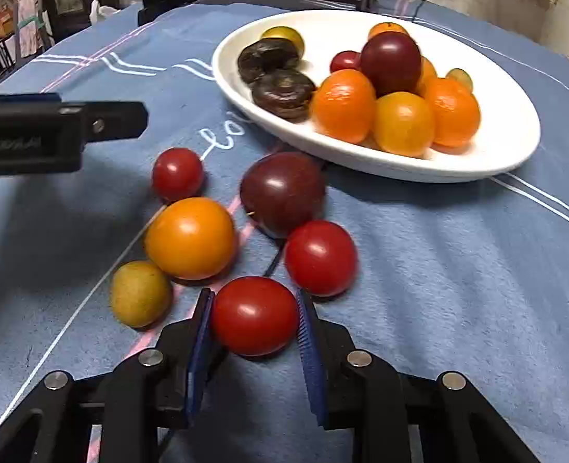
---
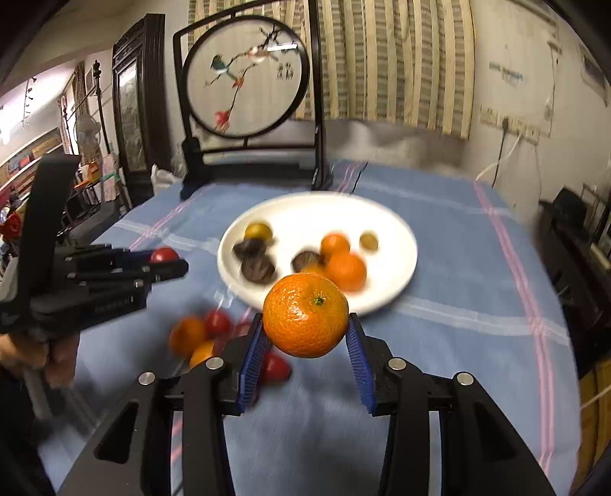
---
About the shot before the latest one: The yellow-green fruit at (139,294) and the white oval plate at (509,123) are 26.2 cm apart.
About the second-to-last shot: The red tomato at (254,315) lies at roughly 10.5 cm from the camera.
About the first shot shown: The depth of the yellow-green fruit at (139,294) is 11.4 cm.
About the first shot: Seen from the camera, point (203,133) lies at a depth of 19.9 cm.
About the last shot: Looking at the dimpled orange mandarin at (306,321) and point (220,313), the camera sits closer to the dimpled orange mandarin at (306,321).
